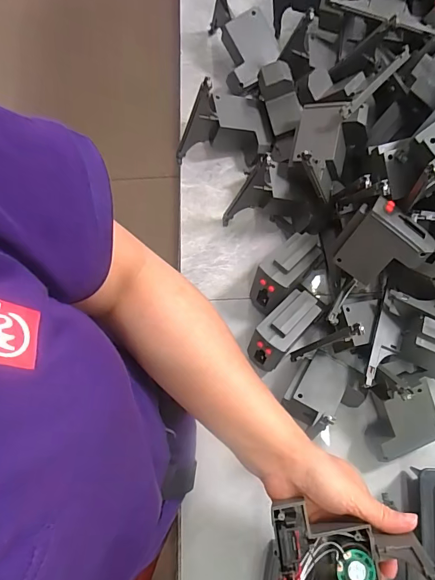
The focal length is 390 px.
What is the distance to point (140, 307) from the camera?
12.06 inches

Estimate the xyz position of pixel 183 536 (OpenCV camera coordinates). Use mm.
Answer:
(-35, 287, 442)

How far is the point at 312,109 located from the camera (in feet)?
1.545

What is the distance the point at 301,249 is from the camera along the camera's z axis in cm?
44.1

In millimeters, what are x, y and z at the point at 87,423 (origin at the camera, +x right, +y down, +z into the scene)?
(-65, 72, 216)

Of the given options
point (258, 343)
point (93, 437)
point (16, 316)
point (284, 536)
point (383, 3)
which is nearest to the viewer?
point (16, 316)

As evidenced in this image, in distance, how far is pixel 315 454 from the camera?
0.971 feet

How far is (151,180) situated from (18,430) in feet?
4.686

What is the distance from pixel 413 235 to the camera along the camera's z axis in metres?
0.368

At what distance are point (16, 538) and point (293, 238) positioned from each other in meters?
0.370

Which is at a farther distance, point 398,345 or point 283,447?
point 398,345

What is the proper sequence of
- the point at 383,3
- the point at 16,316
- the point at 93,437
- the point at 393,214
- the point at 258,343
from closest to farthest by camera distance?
the point at 16,316
the point at 93,437
the point at 393,214
the point at 258,343
the point at 383,3

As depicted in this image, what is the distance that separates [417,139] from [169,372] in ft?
0.982

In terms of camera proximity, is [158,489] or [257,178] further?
[257,178]

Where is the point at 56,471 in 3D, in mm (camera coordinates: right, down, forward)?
(-74, 89, 197)

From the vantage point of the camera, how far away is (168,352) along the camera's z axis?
12.24 inches

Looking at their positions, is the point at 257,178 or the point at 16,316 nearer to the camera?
the point at 16,316

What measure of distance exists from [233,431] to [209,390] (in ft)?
0.132

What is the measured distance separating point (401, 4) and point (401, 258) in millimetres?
308

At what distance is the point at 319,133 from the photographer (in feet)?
1.465

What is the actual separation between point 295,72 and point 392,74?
0.427ft

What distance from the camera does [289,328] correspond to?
1.360ft

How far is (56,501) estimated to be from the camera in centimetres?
19.7
